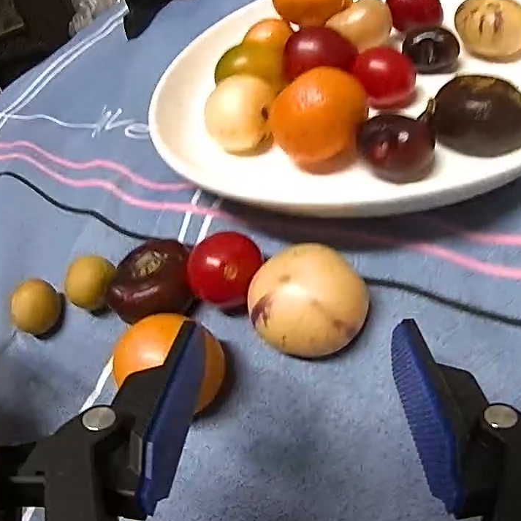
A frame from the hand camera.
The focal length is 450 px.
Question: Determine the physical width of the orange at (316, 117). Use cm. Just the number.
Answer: 4.4

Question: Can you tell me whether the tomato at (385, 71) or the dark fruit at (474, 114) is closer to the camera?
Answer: dark fruit

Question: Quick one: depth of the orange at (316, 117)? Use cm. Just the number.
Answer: 18.2

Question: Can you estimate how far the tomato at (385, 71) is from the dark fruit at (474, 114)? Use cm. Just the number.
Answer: 5.6

